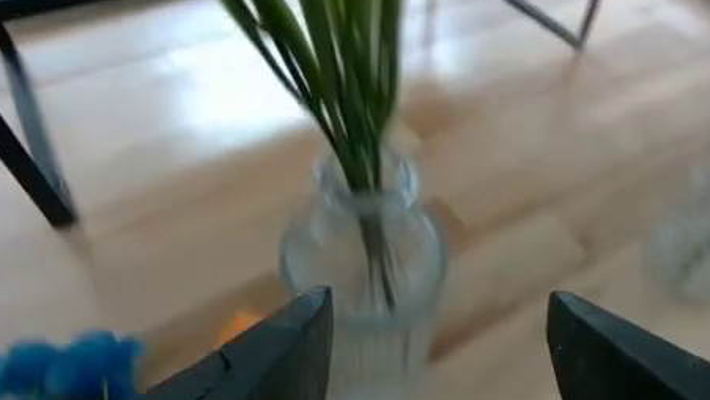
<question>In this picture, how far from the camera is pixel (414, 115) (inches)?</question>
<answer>14.1</answer>
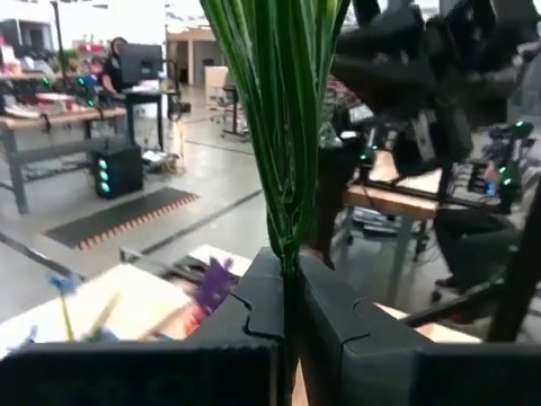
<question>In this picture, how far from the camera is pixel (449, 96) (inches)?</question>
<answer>12.2</answer>
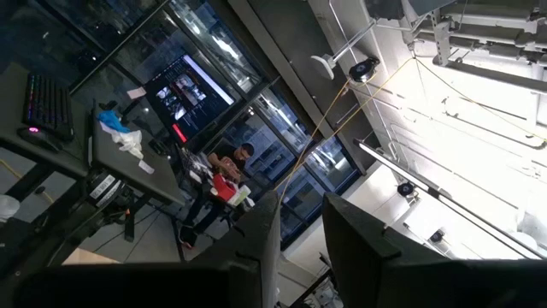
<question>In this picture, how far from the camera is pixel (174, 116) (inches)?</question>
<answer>50.9</answer>
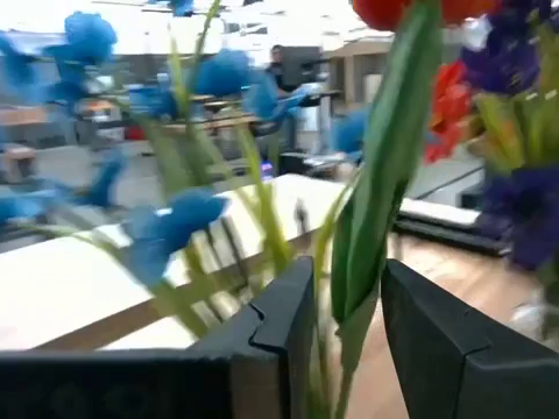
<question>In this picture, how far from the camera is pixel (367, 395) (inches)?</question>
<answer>13.4</answer>
